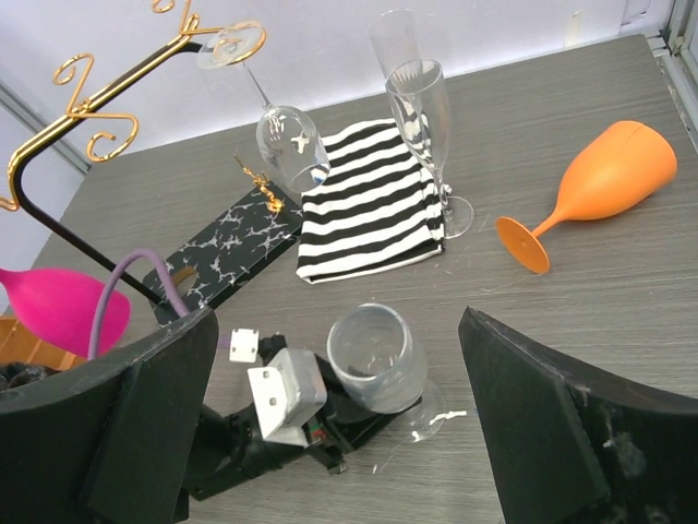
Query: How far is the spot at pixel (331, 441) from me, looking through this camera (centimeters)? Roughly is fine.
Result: Approximately 34 centimeters.
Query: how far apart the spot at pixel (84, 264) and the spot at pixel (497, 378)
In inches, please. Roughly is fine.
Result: Best guess: 33 inches.
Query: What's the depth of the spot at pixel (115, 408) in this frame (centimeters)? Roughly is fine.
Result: Somewhere near 8 centimeters.
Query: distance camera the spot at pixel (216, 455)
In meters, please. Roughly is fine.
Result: It's about 0.32 meters away.
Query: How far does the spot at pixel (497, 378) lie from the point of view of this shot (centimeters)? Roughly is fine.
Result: About 11 centimeters from the camera.
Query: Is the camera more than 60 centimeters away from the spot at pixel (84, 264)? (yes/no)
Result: yes
